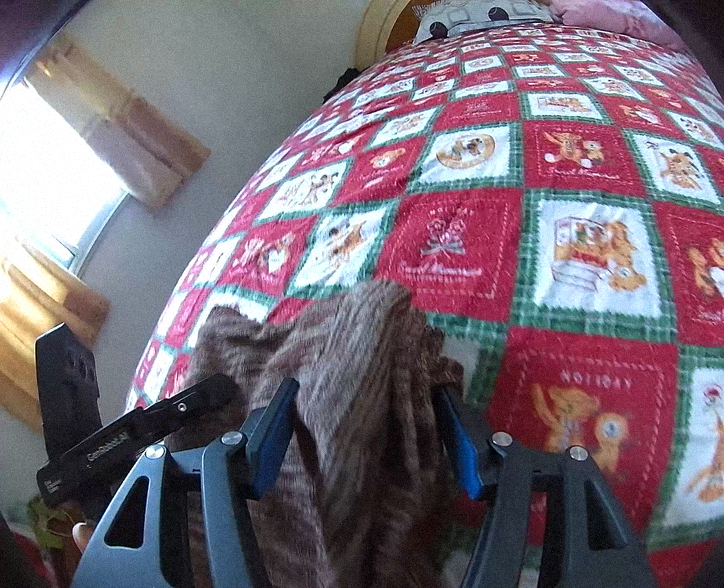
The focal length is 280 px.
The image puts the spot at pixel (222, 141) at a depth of 108.7 centimetres.
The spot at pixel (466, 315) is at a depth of 13.7 centimetres.
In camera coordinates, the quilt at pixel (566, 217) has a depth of 12.6 centimetres.
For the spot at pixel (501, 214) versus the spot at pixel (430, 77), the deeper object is the spot at pixel (430, 77).
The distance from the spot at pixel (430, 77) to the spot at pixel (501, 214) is 47.0 centimetres.
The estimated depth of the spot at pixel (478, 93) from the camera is 24.8 centimetres.
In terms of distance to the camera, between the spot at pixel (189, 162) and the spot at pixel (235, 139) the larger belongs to the spot at pixel (235, 139).
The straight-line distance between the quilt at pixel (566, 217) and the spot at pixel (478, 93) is 25.2 centimetres.
